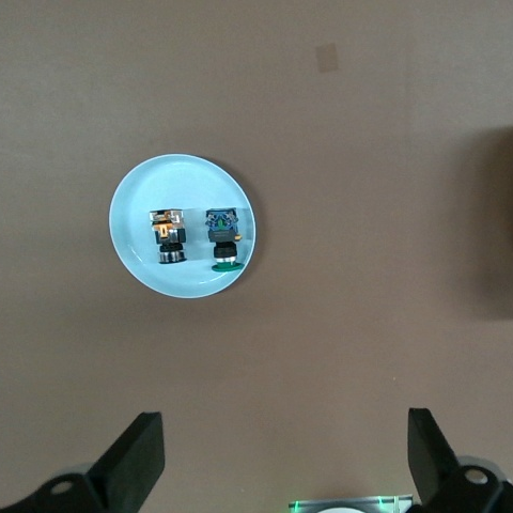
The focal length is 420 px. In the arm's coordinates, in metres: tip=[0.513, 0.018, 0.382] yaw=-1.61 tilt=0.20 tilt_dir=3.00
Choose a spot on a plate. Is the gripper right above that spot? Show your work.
Plate: at (186, 182)
Spot straight below the gripper: (311, 224)
Error right in the image ≈ -0.156 m
Error up in the image ≈ 0.059 m
Image right, in the arm's axes = (cos(yaw), sin(yaw)) = (cos(-1.61), sin(-1.61)) = (-0.039, -0.999)
Image up, in the arm's axes = (-sin(yaw), cos(yaw)) = (0.999, -0.039)
Move = error right × image right + error up × image up = -0.156 × (-0.039, -0.999) + 0.059 × (0.999, -0.039) = (0.065, 0.154) m
New position = tip + move = (0.513, 0.018) + (0.065, 0.154) = (0.578, 0.172) m
Distance to move = √(0.065² + 0.154²) = 0.167 m
Lined up (within 0.02 m)? 0.167 ≥ 0.02, so no
